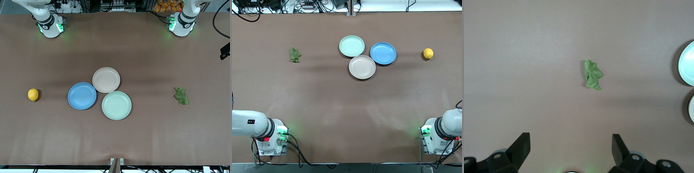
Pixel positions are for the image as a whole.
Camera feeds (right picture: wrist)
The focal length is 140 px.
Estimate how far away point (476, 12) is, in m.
0.58
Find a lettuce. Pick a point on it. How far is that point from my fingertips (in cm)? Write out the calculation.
Where the fingertips would meet: at (571, 140), depth ≈ 16.4 cm
Lettuce: at (592, 74), depth ≈ 59.1 cm
Forward = object depth - fingertip depth = 59.1 - 16.4 = 42.7 cm
Right of the fingertips ≈ 6.4 cm
Down from the fingertips ≈ -11.8 cm
Total distance = sqrt(forward^2 + right^2 + down^2) = sqrt(42.7^2 + 6.4^2 + (-11.8)^2) = 44.8 cm
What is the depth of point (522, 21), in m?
0.58
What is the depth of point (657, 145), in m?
0.66
